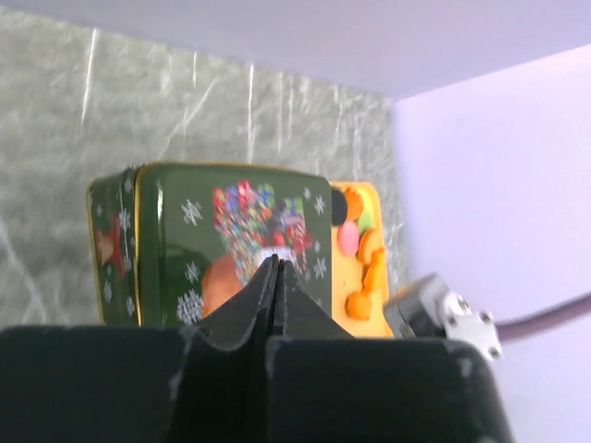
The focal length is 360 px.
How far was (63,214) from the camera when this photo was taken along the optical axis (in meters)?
0.213

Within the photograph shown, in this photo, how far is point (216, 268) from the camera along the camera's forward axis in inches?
8.05

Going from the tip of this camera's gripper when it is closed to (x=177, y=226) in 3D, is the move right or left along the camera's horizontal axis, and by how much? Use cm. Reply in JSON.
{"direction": "left", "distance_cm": 5.4}

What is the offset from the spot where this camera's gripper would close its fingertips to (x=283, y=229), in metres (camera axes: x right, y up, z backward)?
(-0.001, 0.014, -0.096)

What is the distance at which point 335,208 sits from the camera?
426 mm

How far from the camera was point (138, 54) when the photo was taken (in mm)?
258

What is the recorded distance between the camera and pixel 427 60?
0.459m

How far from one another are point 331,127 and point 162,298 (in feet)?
1.122

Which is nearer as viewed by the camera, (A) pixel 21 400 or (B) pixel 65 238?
(A) pixel 21 400

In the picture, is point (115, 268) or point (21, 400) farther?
point (115, 268)

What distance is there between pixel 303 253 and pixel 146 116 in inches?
5.92

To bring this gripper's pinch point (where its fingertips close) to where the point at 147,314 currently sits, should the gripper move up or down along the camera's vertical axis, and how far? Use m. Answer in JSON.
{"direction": "down", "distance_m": 0.028}

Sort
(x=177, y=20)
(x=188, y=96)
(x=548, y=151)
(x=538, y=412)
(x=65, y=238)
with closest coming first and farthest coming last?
(x=65, y=238)
(x=177, y=20)
(x=188, y=96)
(x=548, y=151)
(x=538, y=412)

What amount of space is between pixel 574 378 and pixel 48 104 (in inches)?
29.79

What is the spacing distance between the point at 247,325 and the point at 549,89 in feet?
2.051

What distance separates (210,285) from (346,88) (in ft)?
1.294

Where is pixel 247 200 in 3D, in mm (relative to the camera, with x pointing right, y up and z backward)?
(-28, 14, -222)

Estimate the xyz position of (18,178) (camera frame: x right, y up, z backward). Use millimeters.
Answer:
(-152, 25, -197)

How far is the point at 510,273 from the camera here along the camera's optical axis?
595mm

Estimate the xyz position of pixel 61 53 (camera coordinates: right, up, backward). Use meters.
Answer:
(-0.142, 0.104, -0.218)

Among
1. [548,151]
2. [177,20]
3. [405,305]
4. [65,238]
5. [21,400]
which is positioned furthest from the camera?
[548,151]

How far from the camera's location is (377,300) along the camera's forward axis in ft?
1.699

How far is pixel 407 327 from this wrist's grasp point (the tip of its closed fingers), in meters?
0.066

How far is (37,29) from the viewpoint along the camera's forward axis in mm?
209

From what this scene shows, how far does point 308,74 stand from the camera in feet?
1.382

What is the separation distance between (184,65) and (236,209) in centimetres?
15.0

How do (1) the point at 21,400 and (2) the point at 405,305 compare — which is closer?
(1) the point at 21,400
